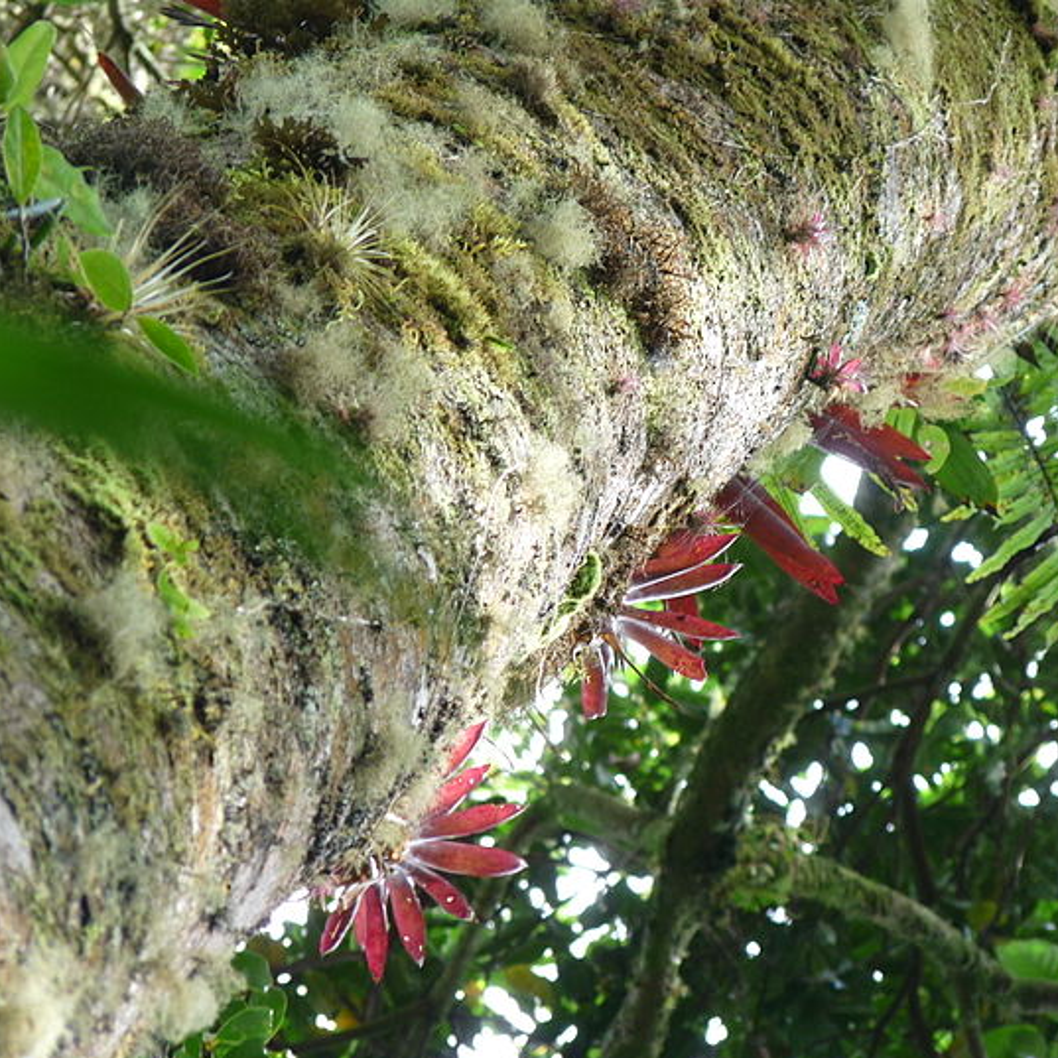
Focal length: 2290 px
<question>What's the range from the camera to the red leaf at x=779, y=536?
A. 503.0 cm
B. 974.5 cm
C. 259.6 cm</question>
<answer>C</answer>
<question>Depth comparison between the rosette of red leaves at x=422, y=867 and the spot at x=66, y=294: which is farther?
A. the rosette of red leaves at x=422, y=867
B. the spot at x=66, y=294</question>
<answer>A</answer>
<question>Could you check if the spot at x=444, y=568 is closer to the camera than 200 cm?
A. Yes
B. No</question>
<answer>A</answer>
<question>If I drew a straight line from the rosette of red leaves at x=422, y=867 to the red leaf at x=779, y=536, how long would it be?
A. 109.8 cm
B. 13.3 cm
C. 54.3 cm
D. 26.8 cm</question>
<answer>C</answer>
